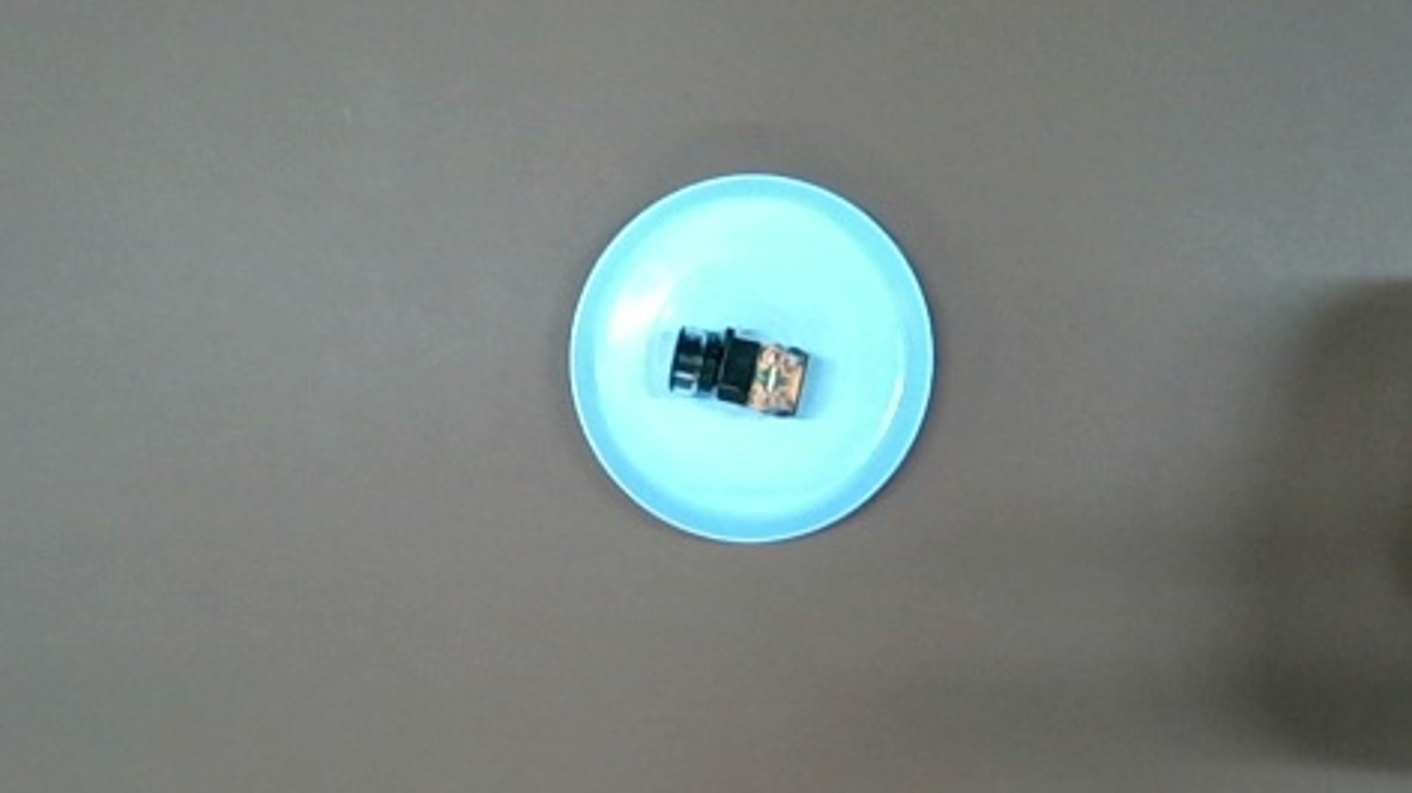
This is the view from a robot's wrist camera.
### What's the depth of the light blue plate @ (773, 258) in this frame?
595 millimeters

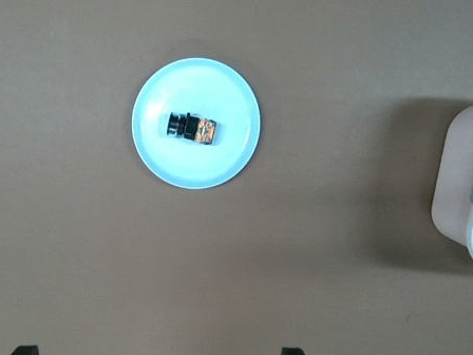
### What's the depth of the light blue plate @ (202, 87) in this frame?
592 millimeters

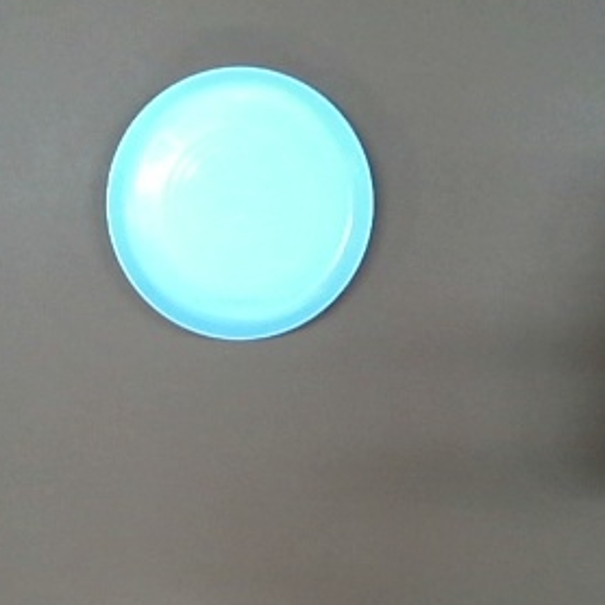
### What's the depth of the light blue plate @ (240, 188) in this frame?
592 millimeters

